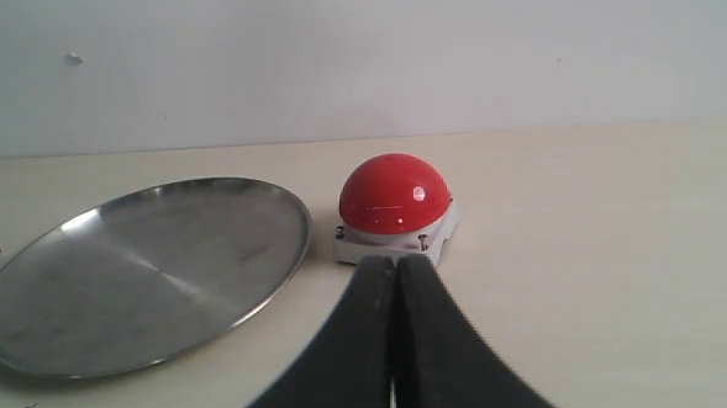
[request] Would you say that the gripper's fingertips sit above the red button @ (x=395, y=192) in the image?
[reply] no
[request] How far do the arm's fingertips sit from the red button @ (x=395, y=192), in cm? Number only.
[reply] 34.5
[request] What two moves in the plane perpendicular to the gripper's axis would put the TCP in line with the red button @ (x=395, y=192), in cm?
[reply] right: 0.6, down: 13.5
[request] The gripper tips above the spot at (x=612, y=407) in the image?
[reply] yes
